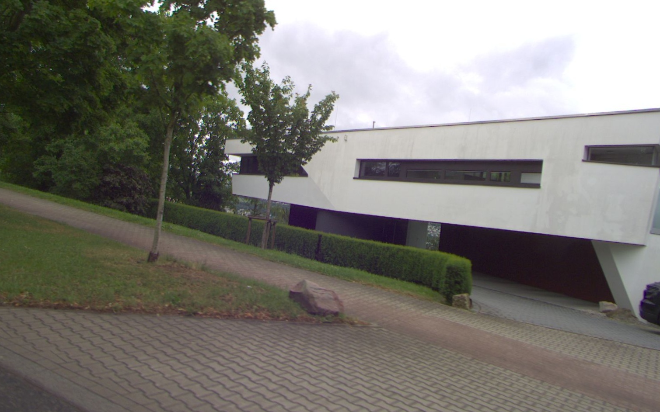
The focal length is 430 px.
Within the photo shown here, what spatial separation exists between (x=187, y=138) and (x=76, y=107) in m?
35.0

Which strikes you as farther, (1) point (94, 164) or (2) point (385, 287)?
(1) point (94, 164)

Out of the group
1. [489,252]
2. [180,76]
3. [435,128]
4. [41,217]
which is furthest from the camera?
[489,252]

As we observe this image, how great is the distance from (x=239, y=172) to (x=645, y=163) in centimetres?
3221

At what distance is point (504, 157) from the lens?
715 inches

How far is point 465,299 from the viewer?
878 cm

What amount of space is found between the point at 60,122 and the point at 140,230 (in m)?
4.19

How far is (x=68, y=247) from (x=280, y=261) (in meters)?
5.16

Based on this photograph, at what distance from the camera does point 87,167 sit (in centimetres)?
2431

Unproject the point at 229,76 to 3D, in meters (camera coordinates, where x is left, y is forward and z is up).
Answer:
(1.49, 6.29, 1.85)

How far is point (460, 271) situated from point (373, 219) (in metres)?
16.8

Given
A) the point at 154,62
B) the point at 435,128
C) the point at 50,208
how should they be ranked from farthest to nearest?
the point at 435,128
the point at 50,208
the point at 154,62

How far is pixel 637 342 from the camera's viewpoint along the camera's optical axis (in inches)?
321

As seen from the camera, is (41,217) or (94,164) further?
(94,164)

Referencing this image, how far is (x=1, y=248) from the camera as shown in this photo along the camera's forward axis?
608 cm

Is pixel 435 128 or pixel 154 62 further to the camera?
pixel 435 128

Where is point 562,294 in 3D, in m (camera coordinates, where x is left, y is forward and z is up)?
(-10.20, 19.74, -3.76)

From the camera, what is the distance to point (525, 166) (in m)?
17.9

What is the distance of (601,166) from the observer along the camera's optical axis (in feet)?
51.5

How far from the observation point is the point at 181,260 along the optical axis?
30.3 ft

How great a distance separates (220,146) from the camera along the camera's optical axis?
138 feet

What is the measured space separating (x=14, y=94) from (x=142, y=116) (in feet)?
73.8

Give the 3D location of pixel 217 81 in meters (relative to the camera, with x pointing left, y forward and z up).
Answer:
(1.76, 6.65, 1.89)
